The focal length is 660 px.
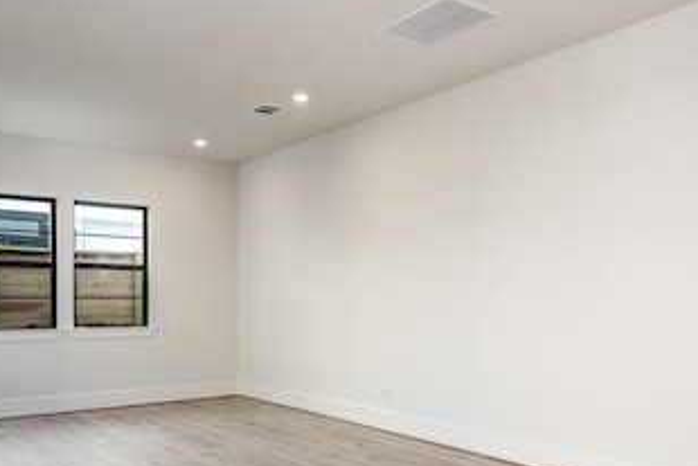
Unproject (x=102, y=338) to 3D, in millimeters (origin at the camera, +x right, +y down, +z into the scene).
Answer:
(-2760, 1219, 7507)

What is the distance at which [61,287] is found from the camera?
289 inches

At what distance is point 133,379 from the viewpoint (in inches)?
301

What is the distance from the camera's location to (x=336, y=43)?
4.60 meters

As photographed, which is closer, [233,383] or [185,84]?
[185,84]

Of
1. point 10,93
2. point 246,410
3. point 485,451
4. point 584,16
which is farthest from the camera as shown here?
point 246,410

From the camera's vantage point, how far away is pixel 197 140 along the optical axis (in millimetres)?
7419

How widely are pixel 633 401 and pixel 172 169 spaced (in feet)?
19.7

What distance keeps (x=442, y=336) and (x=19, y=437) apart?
3805 millimetres

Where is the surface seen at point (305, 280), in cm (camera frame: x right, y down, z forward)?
(-47, 54, 726)

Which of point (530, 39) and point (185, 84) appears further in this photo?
point (185, 84)

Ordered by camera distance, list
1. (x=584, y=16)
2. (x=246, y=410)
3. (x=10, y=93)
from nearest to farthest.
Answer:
(x=584, y=16) < (x=10, y=93) < (x=246, y=410)

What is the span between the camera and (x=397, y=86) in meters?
5.49

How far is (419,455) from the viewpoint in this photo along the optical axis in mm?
4930

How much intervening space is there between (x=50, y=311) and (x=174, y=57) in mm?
3742

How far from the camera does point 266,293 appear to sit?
7.91m

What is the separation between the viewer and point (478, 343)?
506cm

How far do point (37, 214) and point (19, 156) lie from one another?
2.03 feet

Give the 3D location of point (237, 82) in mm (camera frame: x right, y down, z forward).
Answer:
(-858, -1145, 5407)

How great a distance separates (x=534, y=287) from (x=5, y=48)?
3971 millimetres

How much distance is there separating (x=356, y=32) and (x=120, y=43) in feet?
5.23

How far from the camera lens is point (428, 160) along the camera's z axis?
570 cm

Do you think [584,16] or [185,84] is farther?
[185,84]
